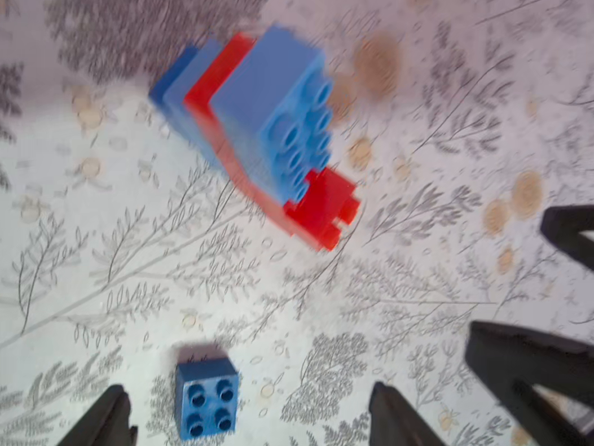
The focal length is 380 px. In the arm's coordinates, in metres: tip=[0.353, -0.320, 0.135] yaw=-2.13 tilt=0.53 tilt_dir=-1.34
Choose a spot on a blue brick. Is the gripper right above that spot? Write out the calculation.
Blue brick: pixel (208, 381)
Going straight down, the gripper lands at: (170, 259)
Error right in the image ≈ 0.017 m
Error up in the image ≈ -0.060 m
Image right, in the arm's axes = (cos(yaw), sin(yaw)) = (cos(-2.13), sin(-2.13)) = (-0.531, -0.848)
Image up, in the arm's axes = (-sin(yaw), cos(yaw)) = (0.848, -0.531)
Move = error right * image right + error up * image up = 0.017 * (-0.531, -0.848) + (-0.060) * (0.848, -0.531) = (-0.060, 0.017) m
Target = tip + move = (0.353, -0.320) + (-0.060, 0.017) = (0.293, -0.303) m
Length of the move = sqrt((-0.060)^2 + 0.017^2) = 0.062 m
Lined up (within 0.02 m)? 0.062 >= 0.02, so no
